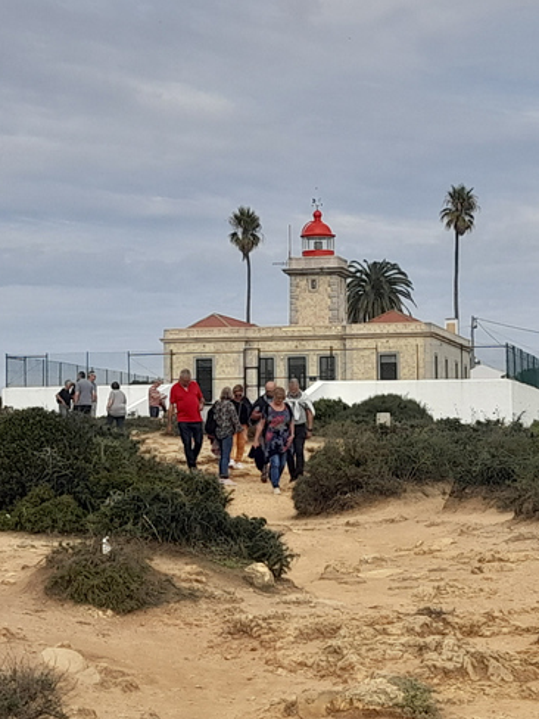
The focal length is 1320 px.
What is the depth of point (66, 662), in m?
7.637
